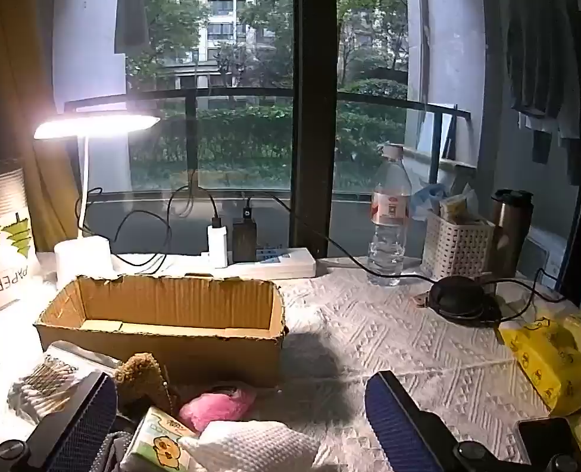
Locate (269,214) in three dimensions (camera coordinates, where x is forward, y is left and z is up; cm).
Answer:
(77.0, 4.4, 4.5)

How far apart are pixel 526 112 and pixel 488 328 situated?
4.815 feet

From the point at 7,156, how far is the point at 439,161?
2332 mm

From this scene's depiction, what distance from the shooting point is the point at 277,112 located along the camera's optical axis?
27.90 inches

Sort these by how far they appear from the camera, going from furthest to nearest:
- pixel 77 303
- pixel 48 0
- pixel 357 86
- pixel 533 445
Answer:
pixel 357 86 → pixel 48 0 → pixel 77 303 → pixel 533 445

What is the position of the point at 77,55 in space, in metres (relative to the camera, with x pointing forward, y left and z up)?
(0.586, 0.410, 0.381)

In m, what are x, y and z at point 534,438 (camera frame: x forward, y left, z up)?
(0.262, -0.252, -0.186)

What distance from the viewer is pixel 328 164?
68.3 cm

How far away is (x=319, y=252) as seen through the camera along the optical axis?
0.736 m

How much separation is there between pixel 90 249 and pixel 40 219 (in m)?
0.179

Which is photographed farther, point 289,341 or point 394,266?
point 394,266

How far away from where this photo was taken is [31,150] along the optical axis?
1.681ft

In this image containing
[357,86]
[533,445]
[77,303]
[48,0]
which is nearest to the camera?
[533,445]

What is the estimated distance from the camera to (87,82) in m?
0.605

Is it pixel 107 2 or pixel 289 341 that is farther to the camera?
pixel 107 2

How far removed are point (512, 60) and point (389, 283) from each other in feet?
5.086

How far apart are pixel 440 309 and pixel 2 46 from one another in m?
0.799

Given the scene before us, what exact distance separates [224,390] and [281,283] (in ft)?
0.950

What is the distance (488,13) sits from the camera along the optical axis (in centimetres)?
174.2

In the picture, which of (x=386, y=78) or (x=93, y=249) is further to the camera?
(x=386, y=78)

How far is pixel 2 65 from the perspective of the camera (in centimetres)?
41.9

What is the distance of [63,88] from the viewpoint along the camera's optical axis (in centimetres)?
59.9

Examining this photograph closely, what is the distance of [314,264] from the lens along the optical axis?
23.96 inches
